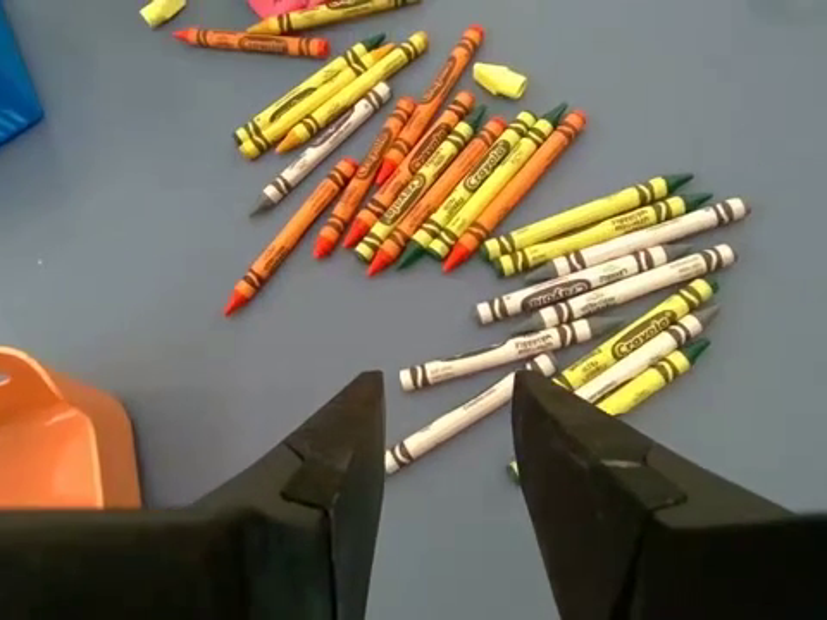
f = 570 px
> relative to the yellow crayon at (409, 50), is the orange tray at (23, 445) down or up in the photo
down
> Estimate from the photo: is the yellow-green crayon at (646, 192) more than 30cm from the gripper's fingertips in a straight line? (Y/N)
N
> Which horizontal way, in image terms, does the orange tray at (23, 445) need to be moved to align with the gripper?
right
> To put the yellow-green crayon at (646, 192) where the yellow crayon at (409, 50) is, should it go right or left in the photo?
left
